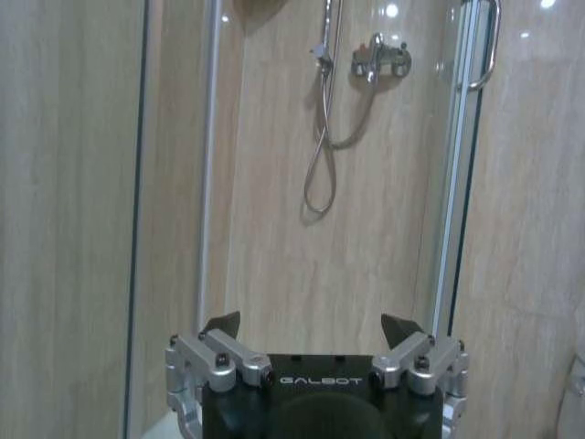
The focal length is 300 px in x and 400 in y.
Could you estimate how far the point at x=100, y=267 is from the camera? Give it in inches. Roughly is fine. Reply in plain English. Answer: The point at x=100, y=267 lies at roughly 29 in from the camera.
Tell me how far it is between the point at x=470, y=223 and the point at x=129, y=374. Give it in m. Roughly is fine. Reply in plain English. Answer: The point at x=129, y=374 lies at a distance from the point at x=470, y=223 of about 1.10 m.
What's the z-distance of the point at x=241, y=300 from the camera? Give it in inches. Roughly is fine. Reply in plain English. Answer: The distance between the lens and the point at x=241, y=300 is 50 in.
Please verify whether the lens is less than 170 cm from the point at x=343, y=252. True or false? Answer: True
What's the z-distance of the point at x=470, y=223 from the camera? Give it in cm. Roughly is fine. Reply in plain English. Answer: In camera coordinates, the point at x=470, y=223 has a depth of 98 cm.
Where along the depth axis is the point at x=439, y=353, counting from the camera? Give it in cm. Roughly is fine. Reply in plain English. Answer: From the viewpoint of this photo, the point at x=439, y=353 is 15 cm away.
